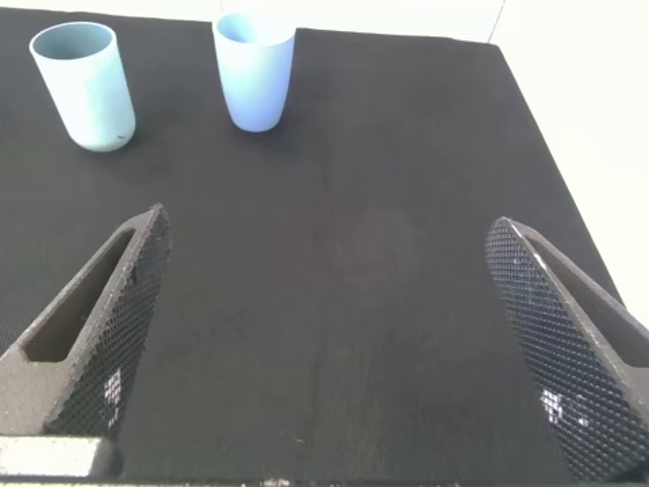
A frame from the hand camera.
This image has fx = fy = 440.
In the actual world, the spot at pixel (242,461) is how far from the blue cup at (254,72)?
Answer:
About 33 centimeters
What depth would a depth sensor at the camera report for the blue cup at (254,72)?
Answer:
About 41 centimeters
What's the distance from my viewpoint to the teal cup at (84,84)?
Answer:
About 37 centimeters
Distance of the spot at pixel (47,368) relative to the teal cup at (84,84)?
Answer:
About 37 centimeters
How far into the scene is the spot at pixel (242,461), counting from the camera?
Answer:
About 27 centimeters
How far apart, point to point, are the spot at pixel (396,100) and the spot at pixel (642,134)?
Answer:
About 25 centimeters
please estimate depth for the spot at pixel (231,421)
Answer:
About 28 centimeters
